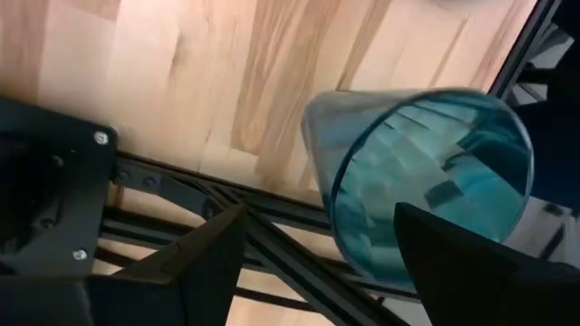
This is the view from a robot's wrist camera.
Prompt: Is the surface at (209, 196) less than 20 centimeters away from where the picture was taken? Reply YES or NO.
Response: NO.

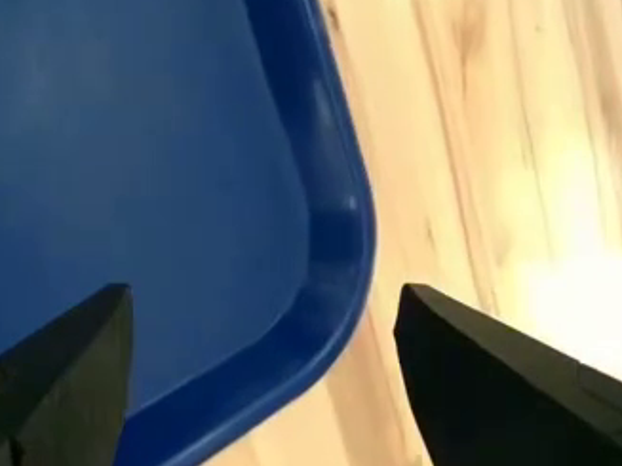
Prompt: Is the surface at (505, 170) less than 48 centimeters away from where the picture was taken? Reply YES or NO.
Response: YES.

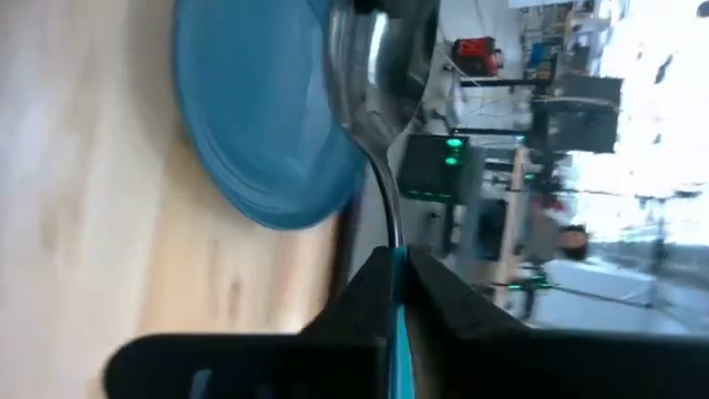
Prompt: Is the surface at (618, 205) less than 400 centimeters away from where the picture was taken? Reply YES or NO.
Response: YES.

